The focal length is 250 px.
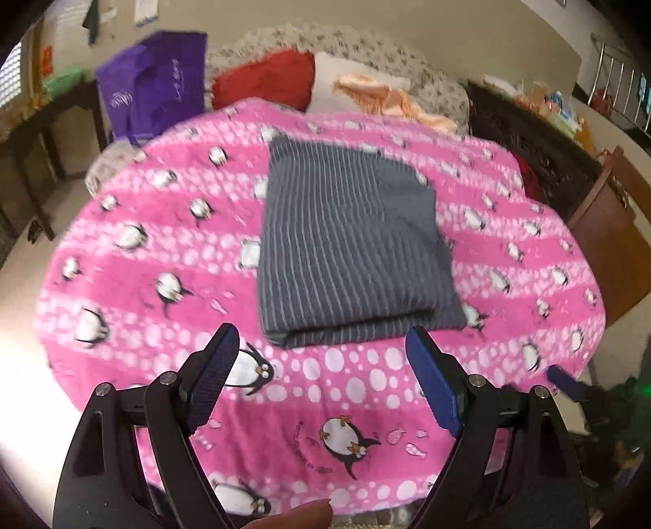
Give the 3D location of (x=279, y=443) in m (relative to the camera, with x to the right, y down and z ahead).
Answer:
(-0.037, 0.155, 0.175)

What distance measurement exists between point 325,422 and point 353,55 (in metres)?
1.188

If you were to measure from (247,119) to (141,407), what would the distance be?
52.7 centimetres

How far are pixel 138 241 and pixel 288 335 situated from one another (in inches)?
9.82

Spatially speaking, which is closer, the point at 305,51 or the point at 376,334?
the point at 376,334

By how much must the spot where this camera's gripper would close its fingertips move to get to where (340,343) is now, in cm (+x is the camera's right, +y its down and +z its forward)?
(1.8, 4.3, 11.0)

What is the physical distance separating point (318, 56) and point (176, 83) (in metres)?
0.575

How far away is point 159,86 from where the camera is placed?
1.453 feet

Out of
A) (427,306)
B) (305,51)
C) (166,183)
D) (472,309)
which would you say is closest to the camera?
(427,306)

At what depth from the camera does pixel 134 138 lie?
50.7 cm

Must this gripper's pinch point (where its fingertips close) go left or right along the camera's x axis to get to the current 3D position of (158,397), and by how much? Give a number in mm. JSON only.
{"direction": "left", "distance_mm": 53}

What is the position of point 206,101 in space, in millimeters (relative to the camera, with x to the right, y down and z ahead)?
(-478, -675, 797)

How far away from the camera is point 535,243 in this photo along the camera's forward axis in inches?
15.79

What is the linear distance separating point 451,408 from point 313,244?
208 millimetres

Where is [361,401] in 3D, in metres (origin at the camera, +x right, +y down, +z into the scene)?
(0.037, 0.127, 0.207)

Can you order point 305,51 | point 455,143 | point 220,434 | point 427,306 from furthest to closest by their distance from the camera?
1. point 305,51
2. point 455,143
3. point 427,306
4. point 220,434

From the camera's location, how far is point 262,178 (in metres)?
0.397

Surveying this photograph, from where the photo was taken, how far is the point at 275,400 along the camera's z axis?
201mm

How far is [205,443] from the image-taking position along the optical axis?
16.2cm

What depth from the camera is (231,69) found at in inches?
28.39

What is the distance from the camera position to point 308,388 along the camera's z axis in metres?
0.210

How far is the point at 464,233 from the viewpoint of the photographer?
391mm

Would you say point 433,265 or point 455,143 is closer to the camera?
point 433,265

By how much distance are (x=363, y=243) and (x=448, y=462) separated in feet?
0.717

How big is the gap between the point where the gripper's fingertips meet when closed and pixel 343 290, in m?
0.092

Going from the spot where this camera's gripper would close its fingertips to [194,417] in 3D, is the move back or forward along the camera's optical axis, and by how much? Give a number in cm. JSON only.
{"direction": "back", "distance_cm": 6.8}

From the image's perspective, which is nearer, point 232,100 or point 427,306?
point 427,306
